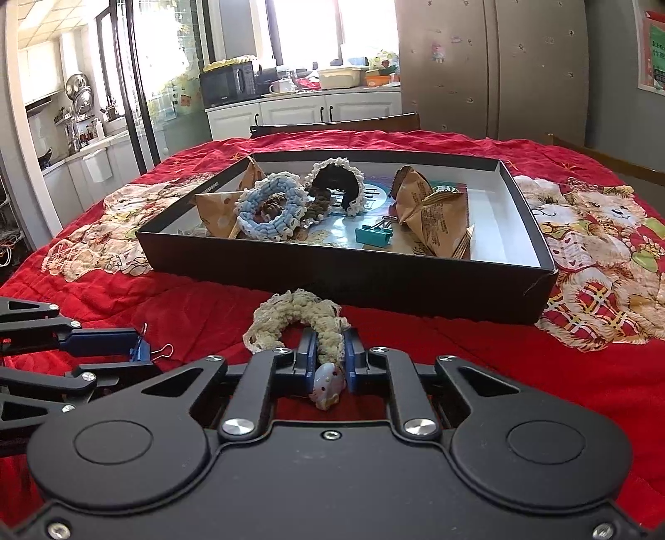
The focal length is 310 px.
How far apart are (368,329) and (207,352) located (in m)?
0.098

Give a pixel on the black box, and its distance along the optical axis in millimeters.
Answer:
(345, 274), 182 millimeters

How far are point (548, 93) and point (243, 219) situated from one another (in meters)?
1.408

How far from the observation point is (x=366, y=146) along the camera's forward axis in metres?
0.482

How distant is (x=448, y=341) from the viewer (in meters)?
0.160

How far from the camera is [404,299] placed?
0.583 feet

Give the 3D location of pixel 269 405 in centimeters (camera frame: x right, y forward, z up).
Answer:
(-1.4, 6.5, -3.3)

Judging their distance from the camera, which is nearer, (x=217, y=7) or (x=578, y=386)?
(x=578, y=386)

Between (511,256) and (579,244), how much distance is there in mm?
74

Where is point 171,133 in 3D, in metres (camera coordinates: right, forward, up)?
(-1.091, 1.786, 0.879)

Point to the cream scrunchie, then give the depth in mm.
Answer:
(297, 317), 159 mm

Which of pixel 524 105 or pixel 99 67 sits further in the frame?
pixel 99 67

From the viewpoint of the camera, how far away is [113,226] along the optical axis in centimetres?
35.0

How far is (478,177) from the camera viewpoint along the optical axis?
31.0cm

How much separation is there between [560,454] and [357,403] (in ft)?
0.325

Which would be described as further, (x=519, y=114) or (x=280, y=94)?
(x=280, y=94)

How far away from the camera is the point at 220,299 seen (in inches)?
8.31

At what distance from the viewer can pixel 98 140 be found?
2568mm

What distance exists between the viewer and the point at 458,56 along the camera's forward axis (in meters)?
1.011
